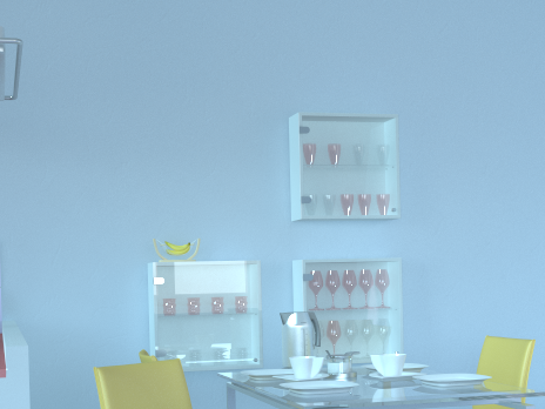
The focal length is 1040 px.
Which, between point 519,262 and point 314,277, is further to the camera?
point 519,262

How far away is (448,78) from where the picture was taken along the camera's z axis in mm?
4798

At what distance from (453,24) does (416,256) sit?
1.08 metres

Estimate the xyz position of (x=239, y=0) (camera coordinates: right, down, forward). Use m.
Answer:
(-0.14, -0.87, 4.57)

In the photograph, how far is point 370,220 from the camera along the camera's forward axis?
15.1ft

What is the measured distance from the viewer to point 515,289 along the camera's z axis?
189 inches

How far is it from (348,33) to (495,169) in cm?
92

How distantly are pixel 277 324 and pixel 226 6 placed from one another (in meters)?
1.38

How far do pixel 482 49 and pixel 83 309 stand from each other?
7.07 ft

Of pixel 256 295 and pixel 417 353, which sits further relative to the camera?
pixel 417 353

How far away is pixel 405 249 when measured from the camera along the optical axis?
4.68 m

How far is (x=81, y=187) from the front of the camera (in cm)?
434

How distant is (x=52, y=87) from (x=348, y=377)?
176 centimetres

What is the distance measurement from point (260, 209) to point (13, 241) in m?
1.04

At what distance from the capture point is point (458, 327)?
472 centimetres

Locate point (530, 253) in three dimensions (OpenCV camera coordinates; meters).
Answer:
(1.20, 0.23, 4.84)

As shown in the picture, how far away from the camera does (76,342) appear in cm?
428

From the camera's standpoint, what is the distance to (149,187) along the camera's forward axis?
14.5 ft

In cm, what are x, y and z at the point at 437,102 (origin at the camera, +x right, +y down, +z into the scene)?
(75, -46, 477)

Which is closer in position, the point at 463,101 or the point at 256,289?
the point at 256,289

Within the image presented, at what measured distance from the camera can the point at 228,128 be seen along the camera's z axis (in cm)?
452
